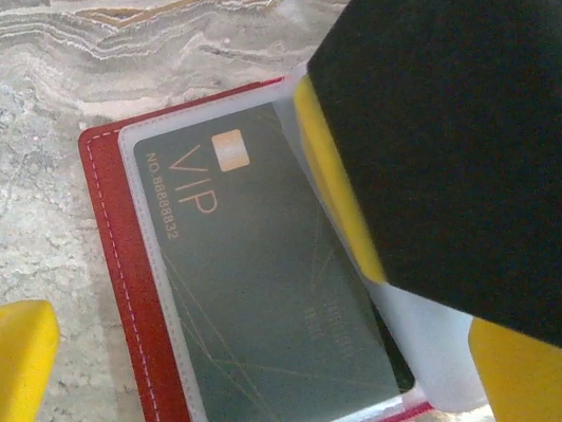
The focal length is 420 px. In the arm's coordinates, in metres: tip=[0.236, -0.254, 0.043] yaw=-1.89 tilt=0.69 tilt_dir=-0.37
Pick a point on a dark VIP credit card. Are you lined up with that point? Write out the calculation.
Dark VIP credit card: at (281, 329)
Going straight down, the gripper lands at: (260, 315)
Error right in the image ≈ 0.005 m
Error up in the image ≈ -0.003 m
Image right, in the arm's axes = (cos(yaw), sin(yaw)) = (cos(-1.89), sin(-1.89)) = (-0.314, -0.949)
Image up, in the arm's axes = (-sin(yaw), cos(yaw)) = (0.949, -0.314)
Move = error right × image right + error up × image up = 0.005 × (-0.314, -0.949) + (-0.003) × (0.949, -0.314) = (-0.004, -0.004) m
New position = tip + move = (0.236, -0.254) + (-0.004, -0.004) = (0.232, -0.258) m
Distance to move = √((-0.004)² + (-0.004)²) = 0.006 m
Lined up (within 0.02 m)? 0.006 < 0.02, so yes
